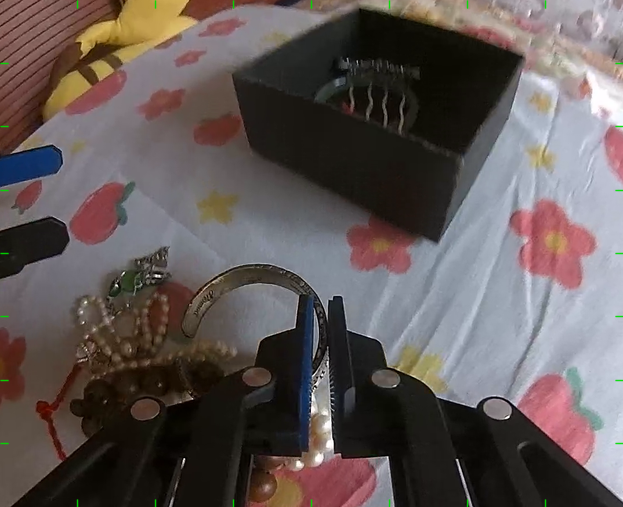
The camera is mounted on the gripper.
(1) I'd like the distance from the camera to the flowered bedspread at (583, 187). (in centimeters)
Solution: 17.8
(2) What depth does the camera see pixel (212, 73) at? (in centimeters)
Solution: 28.1
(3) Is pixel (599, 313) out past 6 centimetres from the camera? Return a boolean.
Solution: true
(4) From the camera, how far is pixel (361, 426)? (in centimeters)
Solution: 7.5
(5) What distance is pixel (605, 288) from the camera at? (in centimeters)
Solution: 14.2
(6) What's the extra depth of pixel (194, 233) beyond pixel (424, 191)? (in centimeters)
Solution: 4.4
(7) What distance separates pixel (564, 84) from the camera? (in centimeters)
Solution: 65.6
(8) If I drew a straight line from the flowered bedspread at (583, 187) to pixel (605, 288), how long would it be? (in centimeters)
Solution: 7.3
